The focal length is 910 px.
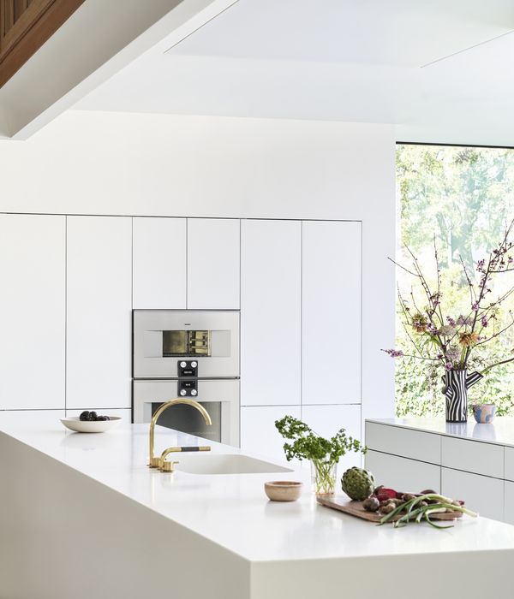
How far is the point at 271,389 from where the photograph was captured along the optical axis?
5910mm

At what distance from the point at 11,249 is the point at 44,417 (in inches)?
41.0

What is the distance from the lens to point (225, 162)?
5.91 metres

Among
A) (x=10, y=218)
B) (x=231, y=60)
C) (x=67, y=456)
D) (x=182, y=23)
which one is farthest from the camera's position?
(x=10, y=218)

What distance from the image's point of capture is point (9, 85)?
12.0 feet

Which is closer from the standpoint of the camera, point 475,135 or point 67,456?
point 67,456

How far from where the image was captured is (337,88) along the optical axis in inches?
205

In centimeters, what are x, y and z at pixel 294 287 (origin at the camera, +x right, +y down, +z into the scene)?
(25, -8, 598)

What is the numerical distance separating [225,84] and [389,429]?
211 centimetres

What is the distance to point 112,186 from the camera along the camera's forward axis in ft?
18.8

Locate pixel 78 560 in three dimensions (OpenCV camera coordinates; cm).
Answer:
(-57, 84, 292)

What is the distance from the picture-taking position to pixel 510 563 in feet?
6.19

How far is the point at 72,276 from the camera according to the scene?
5633mm

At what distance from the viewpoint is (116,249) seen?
5.71 meters

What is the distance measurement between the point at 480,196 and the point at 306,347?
3.95m

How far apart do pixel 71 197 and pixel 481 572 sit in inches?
168

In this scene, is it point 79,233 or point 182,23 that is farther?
point 79,233

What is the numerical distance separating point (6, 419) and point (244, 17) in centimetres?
279

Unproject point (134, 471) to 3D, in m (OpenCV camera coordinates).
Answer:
(-0.39, 0.55, 2.91)

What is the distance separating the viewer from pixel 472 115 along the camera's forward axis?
5.90 metres

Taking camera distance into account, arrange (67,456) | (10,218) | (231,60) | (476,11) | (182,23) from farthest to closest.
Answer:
1. (10,218)
2. (231,60)
3. (476,11)
4. (67,456)
5. (182,23)

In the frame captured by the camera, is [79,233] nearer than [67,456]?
No

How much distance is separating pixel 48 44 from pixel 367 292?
3513 millimetres
